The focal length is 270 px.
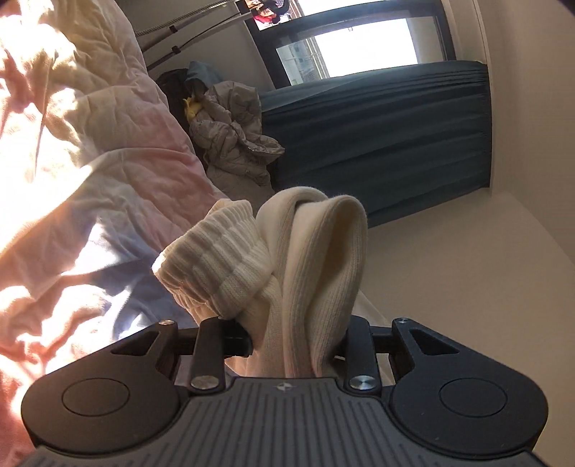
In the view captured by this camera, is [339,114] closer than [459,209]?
Yes

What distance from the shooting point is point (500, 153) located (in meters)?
1.543

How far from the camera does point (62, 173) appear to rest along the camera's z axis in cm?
20.9

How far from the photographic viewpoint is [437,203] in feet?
6.405

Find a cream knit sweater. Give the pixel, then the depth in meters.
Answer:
(313, 259), 0.089 meters

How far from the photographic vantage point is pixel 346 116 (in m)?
1.495

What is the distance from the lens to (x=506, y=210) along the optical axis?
5.323ft

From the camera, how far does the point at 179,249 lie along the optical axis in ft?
0.318

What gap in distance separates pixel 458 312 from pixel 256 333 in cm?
167.1

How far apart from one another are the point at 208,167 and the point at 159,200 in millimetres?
750

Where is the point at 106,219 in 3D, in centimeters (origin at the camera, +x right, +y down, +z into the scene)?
(-21.4, -2.4, 27.3)

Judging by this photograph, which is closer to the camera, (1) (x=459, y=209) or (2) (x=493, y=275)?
(2) (x=493, y=275)

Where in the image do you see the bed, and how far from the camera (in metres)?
[90,162], 0.254 metres

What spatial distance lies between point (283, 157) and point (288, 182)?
7.35 inches

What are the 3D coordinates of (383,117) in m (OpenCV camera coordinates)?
(0.629, -0.777, 1.501)

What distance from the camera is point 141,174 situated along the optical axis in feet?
1.192

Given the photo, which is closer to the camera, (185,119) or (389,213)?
(185,119)

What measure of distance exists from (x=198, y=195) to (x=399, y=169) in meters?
1.644

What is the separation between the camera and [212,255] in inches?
3.88

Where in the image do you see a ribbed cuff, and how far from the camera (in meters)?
[216,259], 0.099 meters
